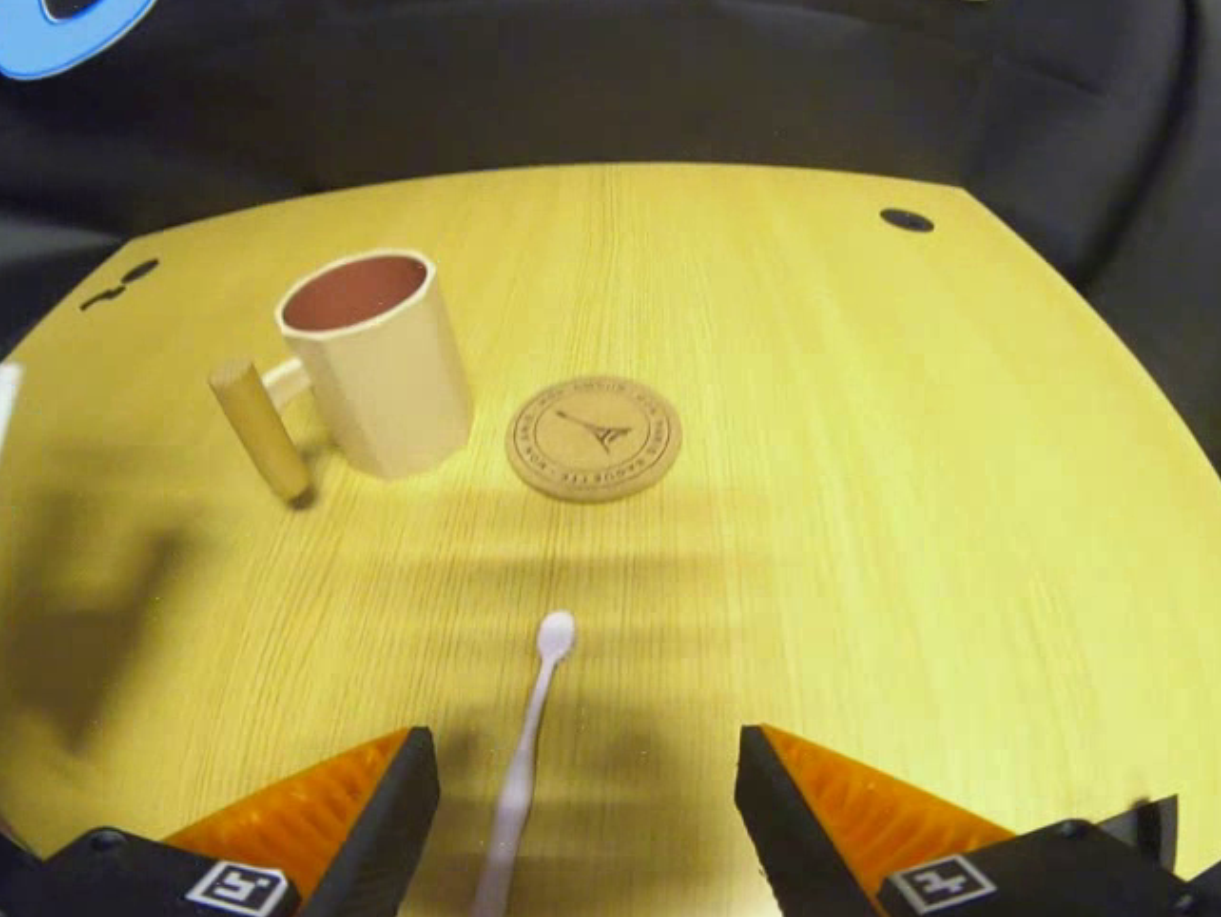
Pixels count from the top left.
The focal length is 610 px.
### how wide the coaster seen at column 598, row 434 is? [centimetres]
Around 9.1 centimetres, I'd say.

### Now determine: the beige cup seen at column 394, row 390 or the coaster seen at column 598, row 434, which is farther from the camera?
I'd go with the coaster.

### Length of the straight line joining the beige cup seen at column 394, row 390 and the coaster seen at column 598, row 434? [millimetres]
Somewhere around 109 millimetres.

